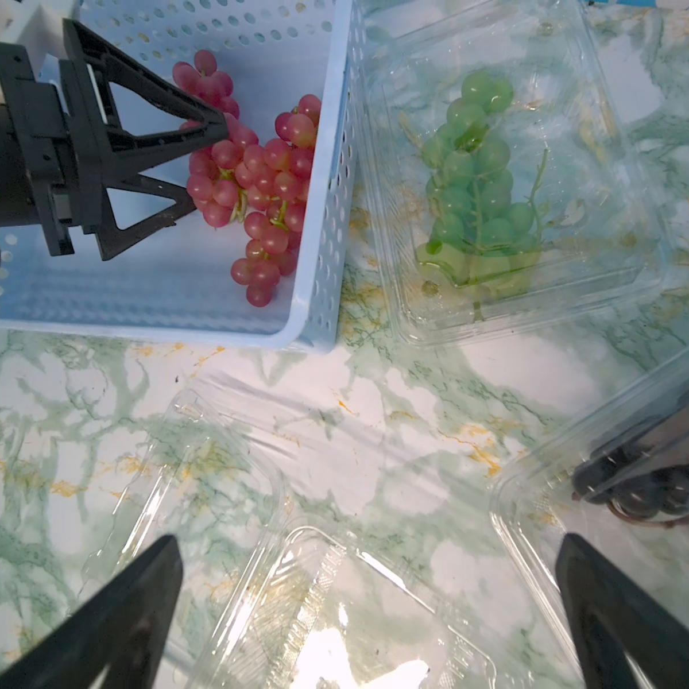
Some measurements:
L/R offset from the jaws to the lid at (205, 491) (meters; positive means right): -0.109
the pale blue perforated basket at (289, 49) forward distance from tips along the gripper's axis (meters): 0.320
Cam-frame end effector up/down to face the pale blue perforated basket at (289, 49): up
the container at (488, 266) offset from the gripper tips along pointing direction (meters): 0.158
fingertip-to-pale blue perforated basket at (289, 49) lateral offset (meters; positive means right): -0.061
the container at (488, 266) lateral position vs fingertips (meters; count right as positive): 0.075
the lid at (205, 491) depth value (meters): 0.269
